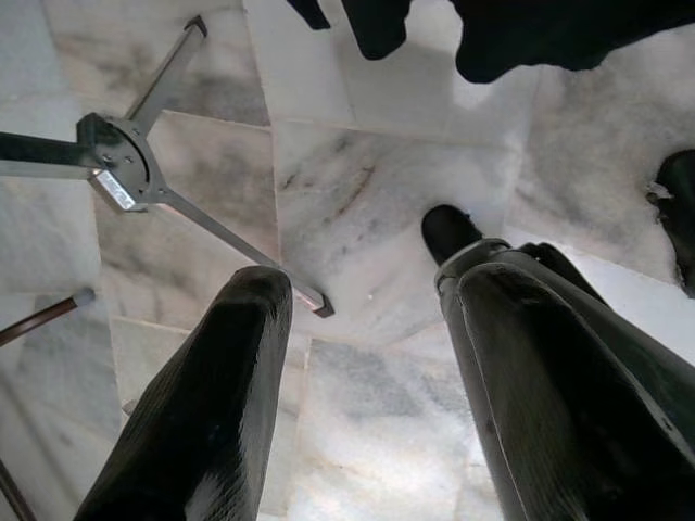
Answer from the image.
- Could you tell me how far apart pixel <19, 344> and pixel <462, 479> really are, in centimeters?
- 83.6 centimeters
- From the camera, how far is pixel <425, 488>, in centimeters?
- 69.5 centimeters
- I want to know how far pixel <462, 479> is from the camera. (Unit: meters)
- 0.680 meters
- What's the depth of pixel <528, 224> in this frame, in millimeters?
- 611 millimeters
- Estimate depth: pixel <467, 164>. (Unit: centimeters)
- 61.5 centimeters
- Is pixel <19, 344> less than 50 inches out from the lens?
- Yes
